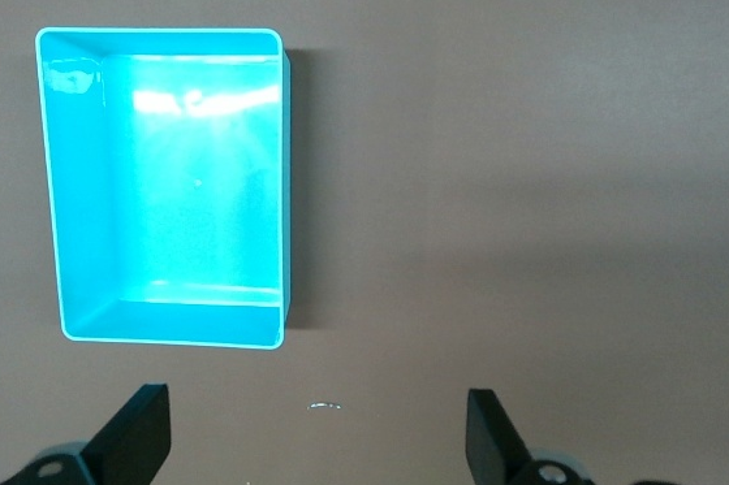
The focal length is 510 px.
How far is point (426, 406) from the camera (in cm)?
64.2
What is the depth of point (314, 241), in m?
0.607
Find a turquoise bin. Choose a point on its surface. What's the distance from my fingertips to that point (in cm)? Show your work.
Where the fingertips would meet: pixel (320, 417), depth ≈ 16.4 cm
Turquoise bin: pixel (167, 120), depth ≈ 58.8 cm
Ahead = object depth - fingertip depth = 58.8 - 16.4 = 42.4 cm
Right of the fingertips ≈ -20.5 cm
Down from the fingertips ≈ -18.7 cm
Straight-line distance = √(ahead² + right² + down²) = √(42.4² + (-20.5)² + (-18.7)²) = 50.7 cm
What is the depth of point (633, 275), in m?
0.599
